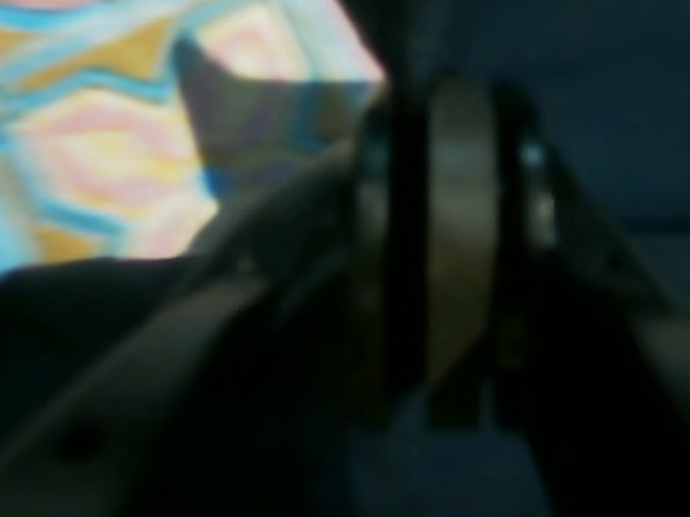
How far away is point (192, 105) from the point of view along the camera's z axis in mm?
197

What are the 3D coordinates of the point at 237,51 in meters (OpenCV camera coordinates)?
(-0.025, -0.051, 0.199)

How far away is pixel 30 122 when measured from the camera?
0.193 m

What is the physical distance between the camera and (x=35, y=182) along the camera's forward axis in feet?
0.634

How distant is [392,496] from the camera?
0.625 feet

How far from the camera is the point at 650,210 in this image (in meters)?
0.203

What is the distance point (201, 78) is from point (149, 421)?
0.141 m

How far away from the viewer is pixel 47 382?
18.5 cm

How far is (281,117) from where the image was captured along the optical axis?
20.0cm

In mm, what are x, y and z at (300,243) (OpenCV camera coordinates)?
(-5, -2, 95)

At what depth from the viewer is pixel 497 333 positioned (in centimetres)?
9.9

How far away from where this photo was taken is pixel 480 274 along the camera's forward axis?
96mm

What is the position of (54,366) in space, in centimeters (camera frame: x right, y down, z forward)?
(-6.1, 2.2, 18.6)
